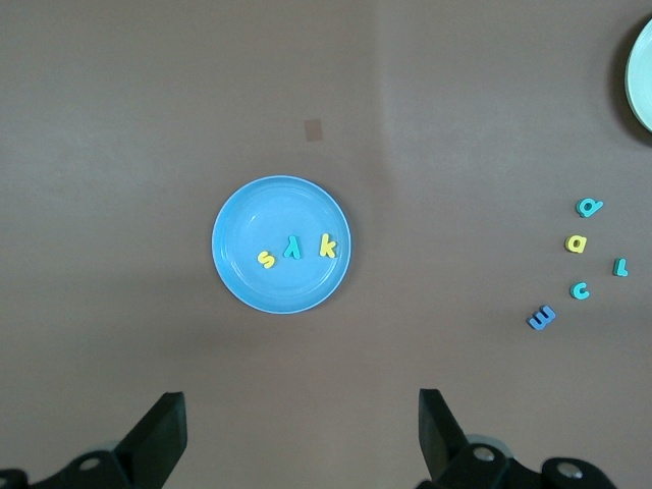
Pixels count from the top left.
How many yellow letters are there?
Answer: Three yellow letters
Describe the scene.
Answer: A bright blue plate holding the letters S, A and K sits on a plain grey-brown surface. More small colourful letters lie to the right, and part of a pale round object shows at the right edge. Two black gripper fingers reach in from the bottom.
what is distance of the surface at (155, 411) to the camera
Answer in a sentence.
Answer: The camera is 13.3 centimetres from the surface at (155, 411).
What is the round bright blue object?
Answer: A plate
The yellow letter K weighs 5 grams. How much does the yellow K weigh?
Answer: The yellow K weighs 5 grams.
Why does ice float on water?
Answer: Ice floats because it is less dense than liquid water.
